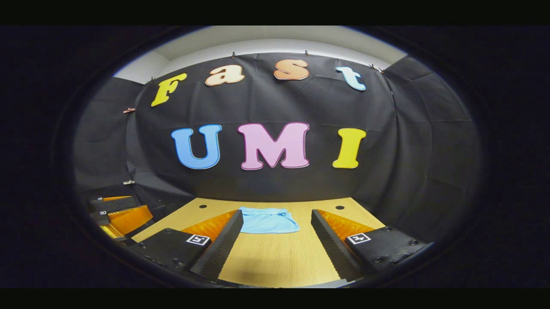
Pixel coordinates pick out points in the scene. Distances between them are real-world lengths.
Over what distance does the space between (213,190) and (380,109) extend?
3.982ft

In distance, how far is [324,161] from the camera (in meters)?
0.727

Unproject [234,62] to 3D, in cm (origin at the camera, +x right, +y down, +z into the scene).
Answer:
(-24.8, -65.8, 61.2)

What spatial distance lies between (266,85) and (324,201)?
2.715 feet

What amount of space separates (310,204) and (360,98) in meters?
0.783

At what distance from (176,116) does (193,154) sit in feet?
0.931

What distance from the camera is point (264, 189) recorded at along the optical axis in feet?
2.556

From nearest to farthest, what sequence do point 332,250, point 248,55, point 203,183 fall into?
point 332,250
point 248,55
point 203,183

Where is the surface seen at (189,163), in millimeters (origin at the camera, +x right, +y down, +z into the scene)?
(-512, 36, 701)

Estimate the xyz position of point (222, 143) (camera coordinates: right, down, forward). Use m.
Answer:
(-0.290, -0.092, 0.707)

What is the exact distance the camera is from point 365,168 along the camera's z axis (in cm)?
74.3

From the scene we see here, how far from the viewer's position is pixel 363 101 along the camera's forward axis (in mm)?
636

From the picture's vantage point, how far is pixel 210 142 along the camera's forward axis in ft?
2.317

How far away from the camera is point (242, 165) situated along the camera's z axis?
28.78 inches

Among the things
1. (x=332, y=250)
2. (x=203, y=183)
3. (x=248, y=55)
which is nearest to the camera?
(x=332, y=250)

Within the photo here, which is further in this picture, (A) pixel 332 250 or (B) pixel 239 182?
(B) pixel 239 182

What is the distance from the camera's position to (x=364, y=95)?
0.626 meters

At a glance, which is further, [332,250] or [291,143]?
[291,143]

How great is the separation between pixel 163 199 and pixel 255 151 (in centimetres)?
82.0

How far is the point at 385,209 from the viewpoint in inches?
28.02

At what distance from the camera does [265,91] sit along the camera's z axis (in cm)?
62.8

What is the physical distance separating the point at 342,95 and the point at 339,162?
437mm
